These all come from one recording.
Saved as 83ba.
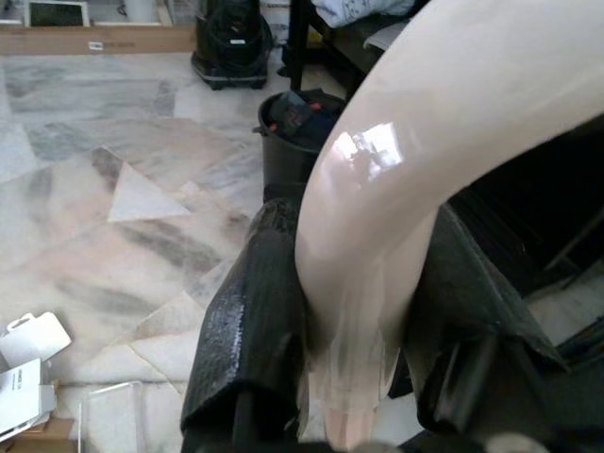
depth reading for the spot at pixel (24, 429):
63cm.
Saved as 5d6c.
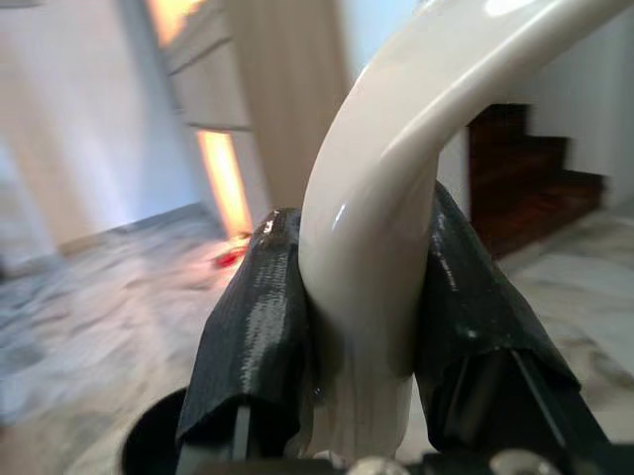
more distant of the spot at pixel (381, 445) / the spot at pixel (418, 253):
The spot at pixel (381, 445).
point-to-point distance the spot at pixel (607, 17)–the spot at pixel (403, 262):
8cm.
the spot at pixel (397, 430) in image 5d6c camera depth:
9cm.
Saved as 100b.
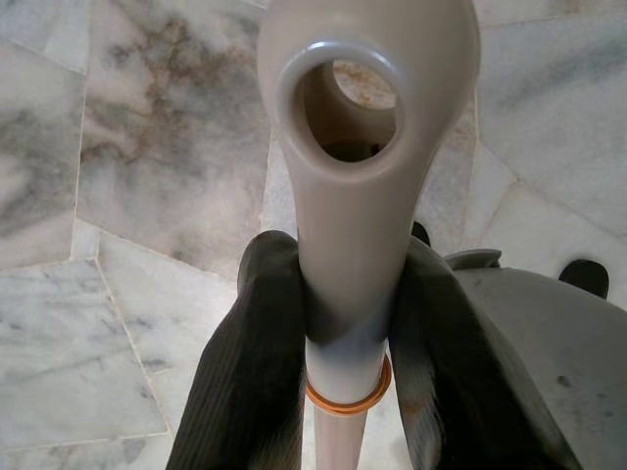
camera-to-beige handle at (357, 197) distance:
6cm.
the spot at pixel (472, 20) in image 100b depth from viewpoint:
7cm.
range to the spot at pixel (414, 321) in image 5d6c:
7cm.
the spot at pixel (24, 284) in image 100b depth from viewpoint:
70cm.
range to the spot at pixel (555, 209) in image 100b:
62cm.
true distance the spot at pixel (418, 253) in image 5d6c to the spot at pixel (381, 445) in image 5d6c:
5cm.
